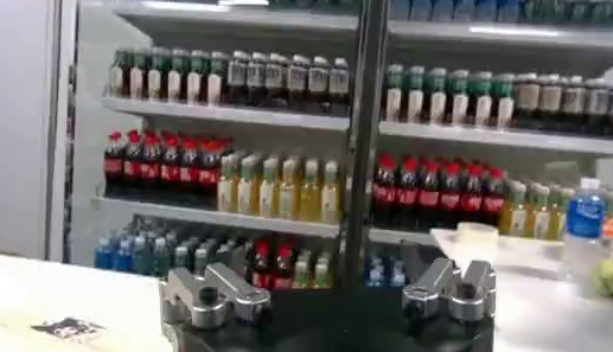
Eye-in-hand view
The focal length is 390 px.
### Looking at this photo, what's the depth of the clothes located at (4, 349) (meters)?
0.40m

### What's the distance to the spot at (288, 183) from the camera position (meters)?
1.34m

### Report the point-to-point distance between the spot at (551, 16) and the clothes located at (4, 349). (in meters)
1.58m

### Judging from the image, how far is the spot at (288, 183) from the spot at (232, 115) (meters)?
0.30m

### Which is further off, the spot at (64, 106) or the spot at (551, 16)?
the spot at (64, 106)

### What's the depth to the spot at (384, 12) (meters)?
1.16m

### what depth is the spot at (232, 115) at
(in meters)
1.34m

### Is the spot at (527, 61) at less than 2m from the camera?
yes

